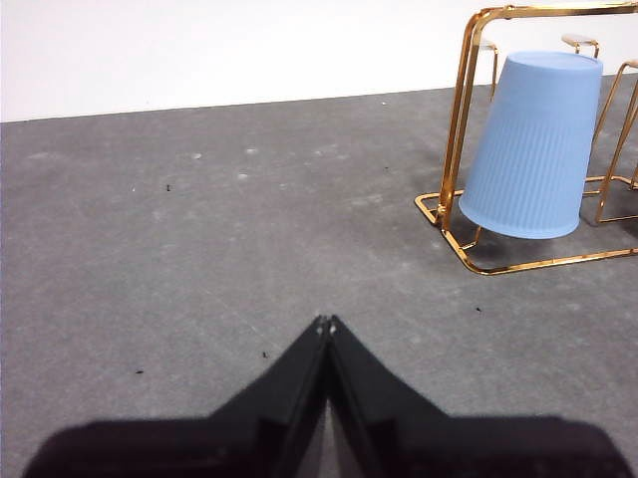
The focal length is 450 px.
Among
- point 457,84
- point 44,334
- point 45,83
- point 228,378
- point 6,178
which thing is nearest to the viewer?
point 228,378

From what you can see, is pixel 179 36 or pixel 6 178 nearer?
pixel 6 178

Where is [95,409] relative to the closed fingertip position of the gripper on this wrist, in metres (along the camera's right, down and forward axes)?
(-0.128, 0.067, 0.119)

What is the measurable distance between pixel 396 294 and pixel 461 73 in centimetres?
16.5

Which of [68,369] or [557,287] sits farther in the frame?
[557,287]

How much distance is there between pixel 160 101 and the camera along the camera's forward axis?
69.1 cm

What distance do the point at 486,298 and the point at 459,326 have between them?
0.038m

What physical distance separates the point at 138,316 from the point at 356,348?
0.814 ft

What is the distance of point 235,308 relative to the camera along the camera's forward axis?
0.318 meters

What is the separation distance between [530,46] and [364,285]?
65.0 centimetres

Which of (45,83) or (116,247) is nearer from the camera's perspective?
(116,247)

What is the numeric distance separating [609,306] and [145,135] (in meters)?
0.554

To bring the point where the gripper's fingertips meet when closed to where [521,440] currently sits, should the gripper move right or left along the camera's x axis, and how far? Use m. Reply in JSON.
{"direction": "right", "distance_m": 0.023}

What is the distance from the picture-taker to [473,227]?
0.399 meters

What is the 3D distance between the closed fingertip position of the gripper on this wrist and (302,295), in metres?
0.197

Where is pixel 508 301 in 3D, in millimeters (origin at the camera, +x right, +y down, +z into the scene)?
(128, 44, 320)

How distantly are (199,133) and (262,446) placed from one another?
0.598 meters

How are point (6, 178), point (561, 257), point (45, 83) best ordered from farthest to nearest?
point (45, 83) → point (6, 178) → point (561, 257)

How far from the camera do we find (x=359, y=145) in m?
0.567

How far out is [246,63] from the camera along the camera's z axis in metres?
0.690

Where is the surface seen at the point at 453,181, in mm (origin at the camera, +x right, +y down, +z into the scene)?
(105, -48, 375)

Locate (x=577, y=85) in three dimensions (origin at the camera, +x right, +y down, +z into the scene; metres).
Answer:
(0.146, -0.090, 0.264)

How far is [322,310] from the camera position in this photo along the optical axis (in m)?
0.315

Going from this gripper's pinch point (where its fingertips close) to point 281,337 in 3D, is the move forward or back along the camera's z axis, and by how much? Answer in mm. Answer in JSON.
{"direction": "forward", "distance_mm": 162}

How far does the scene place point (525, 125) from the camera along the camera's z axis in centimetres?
28.3

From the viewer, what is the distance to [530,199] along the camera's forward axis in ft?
0.982

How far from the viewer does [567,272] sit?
1.136 ft
